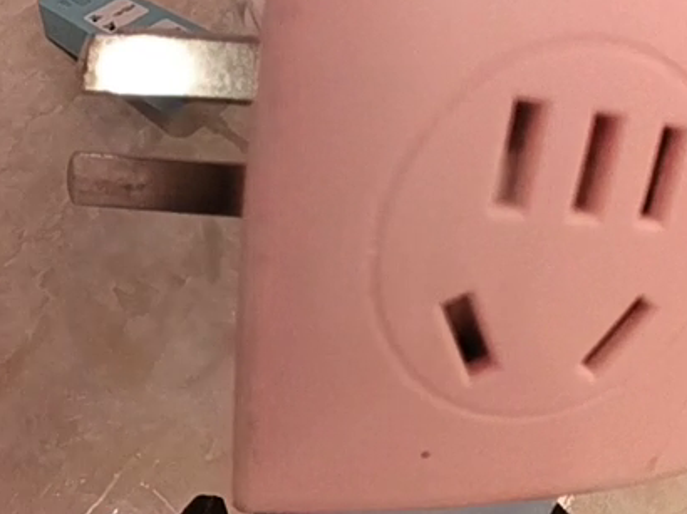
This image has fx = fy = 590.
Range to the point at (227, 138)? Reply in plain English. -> The depth of the point at (227, 138) is 37.0cm.
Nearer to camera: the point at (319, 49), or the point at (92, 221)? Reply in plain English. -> Out of the point at (319, 49) and the point at (92, 221), closest to the camera is the point at (319, 49).
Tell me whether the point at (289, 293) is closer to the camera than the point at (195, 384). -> Yes
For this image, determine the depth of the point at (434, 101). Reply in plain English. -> The point at (434, 101) sits 3.6cm from the camera.
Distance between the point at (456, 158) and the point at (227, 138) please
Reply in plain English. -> The actual distance between the point at (456, 158) and the point at (227, 138) is close to 34.9cm.
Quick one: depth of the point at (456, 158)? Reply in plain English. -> As far as I can tell, the point at (456, 158) is 3.8cm from the camera.
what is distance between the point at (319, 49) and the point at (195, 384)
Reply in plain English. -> A string stretched from the point at (319, 49) to the point at (195, 384) would measure 27.9cm.
